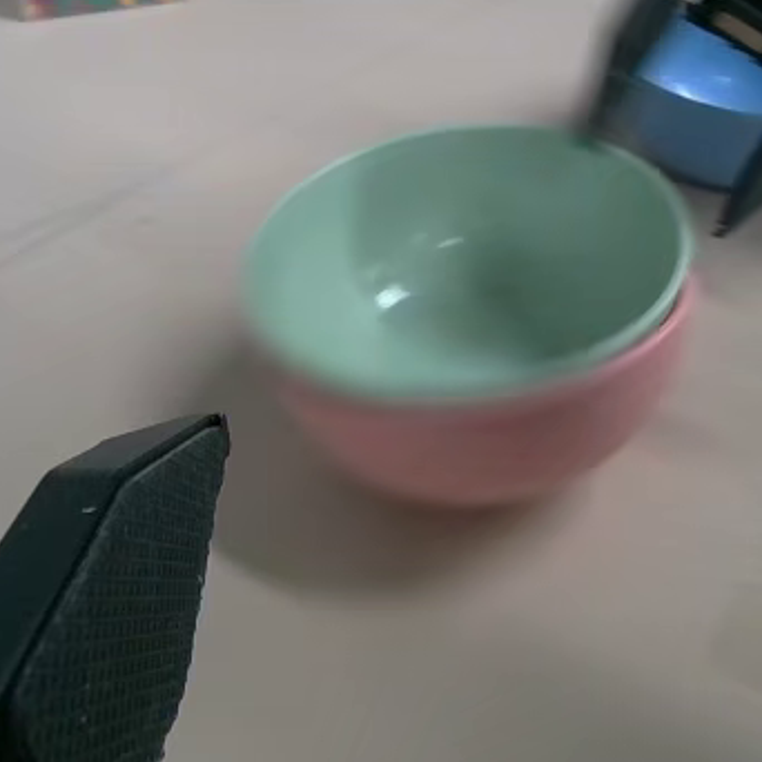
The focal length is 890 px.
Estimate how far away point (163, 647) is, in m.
0.080
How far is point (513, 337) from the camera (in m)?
0.314
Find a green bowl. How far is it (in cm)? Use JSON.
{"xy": [462, 261], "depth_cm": 32.1}
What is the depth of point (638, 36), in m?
0.299
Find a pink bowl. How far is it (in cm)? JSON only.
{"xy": [497, 451], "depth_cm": 22.8}
